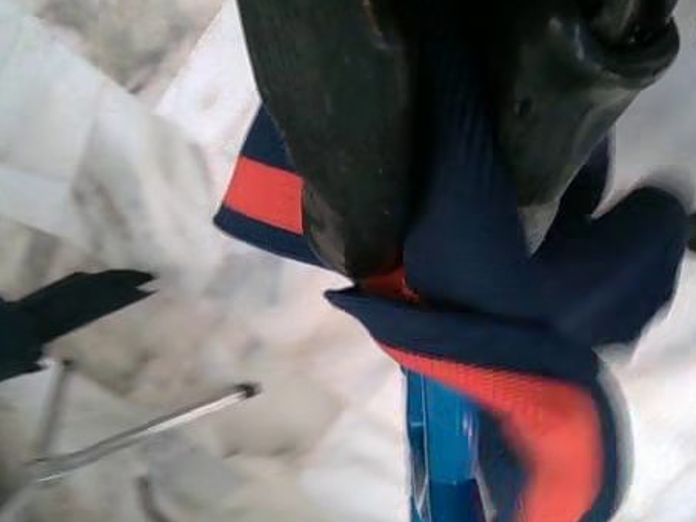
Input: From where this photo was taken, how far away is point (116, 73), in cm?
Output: 101.8
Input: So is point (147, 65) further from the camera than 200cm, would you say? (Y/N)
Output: N
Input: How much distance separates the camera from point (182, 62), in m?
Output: 0.969
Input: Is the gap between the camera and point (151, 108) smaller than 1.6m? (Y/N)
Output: Y
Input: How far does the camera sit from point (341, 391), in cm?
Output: 106.6
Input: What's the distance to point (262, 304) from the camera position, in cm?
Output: 106.4
